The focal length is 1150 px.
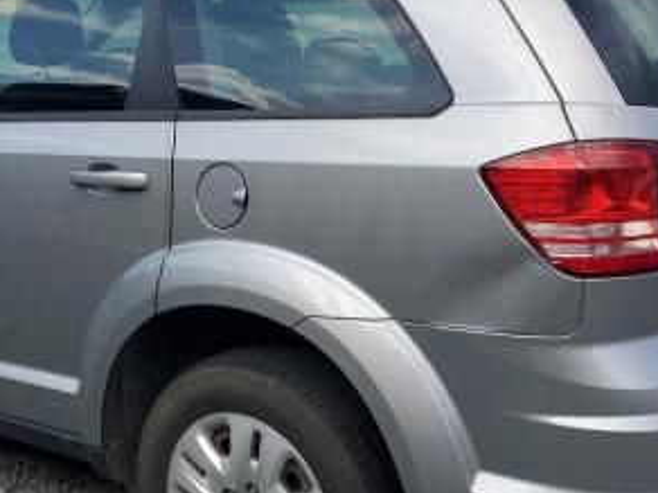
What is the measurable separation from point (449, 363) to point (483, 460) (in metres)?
0.21

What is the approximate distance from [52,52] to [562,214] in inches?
61.2

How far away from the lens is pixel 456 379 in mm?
2395

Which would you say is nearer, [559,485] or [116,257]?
[559,485]

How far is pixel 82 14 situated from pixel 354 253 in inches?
45.4

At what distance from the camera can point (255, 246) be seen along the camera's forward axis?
261 cm

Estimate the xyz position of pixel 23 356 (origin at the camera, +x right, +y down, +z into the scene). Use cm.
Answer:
(-85, 31, 318)

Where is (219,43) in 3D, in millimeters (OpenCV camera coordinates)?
(-269, -499, 2824)

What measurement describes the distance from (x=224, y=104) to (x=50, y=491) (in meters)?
1.61

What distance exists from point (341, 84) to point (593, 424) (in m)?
0.92

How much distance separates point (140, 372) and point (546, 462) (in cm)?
111

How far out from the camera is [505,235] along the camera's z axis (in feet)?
7.59

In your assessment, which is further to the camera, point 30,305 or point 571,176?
point 30,305

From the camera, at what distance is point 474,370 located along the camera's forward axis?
93.3 inches

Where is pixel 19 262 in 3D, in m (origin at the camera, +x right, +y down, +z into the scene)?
(-0.84, 0.04, 3.09)

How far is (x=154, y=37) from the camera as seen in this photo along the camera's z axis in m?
2.92

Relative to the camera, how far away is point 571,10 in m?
2.48

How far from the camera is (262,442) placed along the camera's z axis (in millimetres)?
2641

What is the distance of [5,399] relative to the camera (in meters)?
3.25

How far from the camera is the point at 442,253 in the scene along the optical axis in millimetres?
2369
